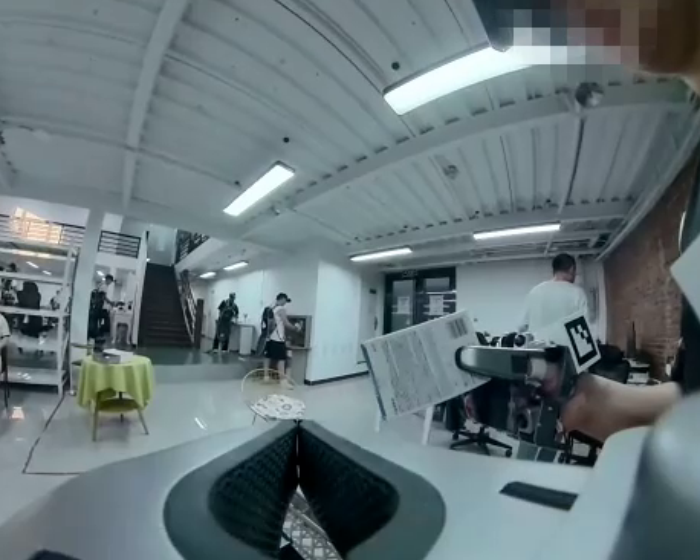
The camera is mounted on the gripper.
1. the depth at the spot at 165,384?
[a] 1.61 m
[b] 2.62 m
[b] 2.62 m
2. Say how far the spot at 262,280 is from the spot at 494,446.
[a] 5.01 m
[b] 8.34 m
[a] 5.01 m
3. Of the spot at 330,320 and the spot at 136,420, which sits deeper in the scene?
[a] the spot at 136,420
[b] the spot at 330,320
[b] the spot at 330,320
